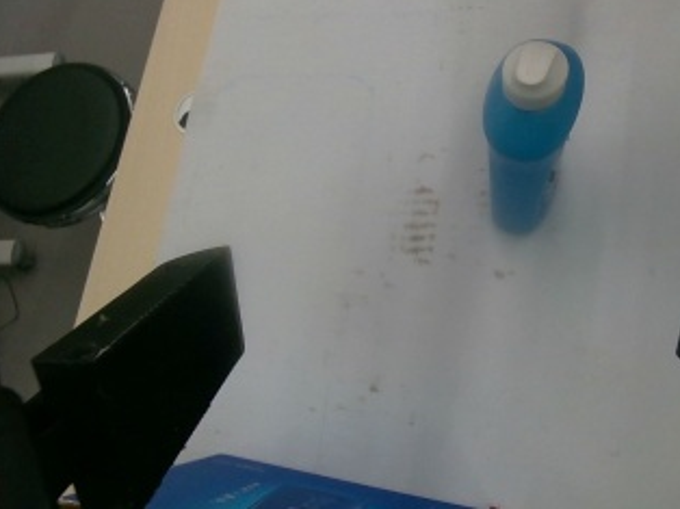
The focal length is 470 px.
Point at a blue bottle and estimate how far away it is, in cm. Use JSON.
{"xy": [533, 96], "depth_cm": 23.2}
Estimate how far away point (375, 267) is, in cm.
42.9
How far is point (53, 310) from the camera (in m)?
1.33
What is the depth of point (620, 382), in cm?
37.0
